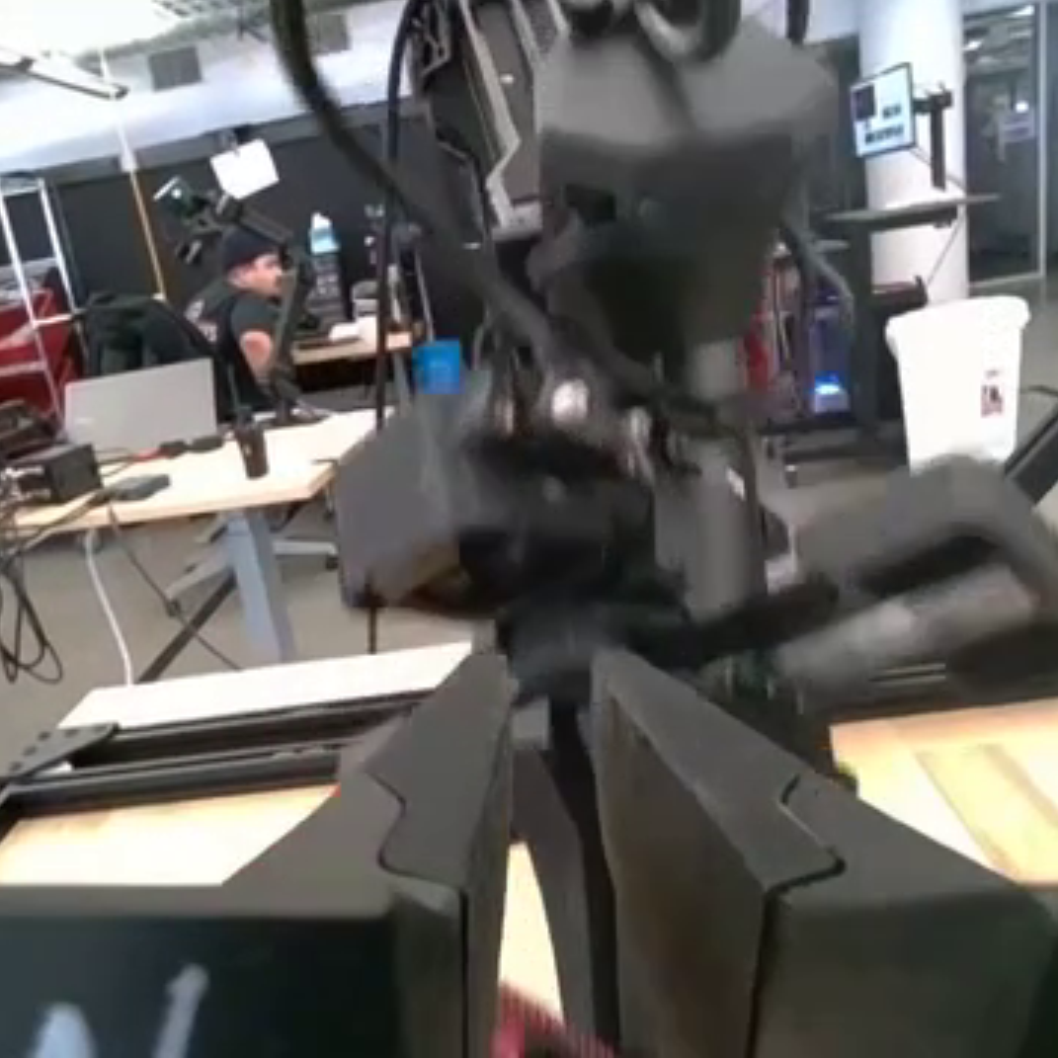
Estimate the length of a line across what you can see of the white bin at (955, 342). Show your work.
True span ≈ 40.9 cm
Edges: (902, 385), (1018, 377)
Apparent span = sqrt((1018 - 902)^2 + (385 - 377)^2) = 116 px
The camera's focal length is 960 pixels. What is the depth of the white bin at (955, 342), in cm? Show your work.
Depth = focal length * true span / apparent span = 960 * 40.9 / 116 = 338.5 cm
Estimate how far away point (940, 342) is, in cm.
332.9
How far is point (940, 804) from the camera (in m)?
0.46
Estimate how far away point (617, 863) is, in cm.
9.5
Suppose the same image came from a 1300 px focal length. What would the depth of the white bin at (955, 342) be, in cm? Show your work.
Depth = focal length * true span / apparent span = 1300 * 40.9 / 116 = 458.4 cm
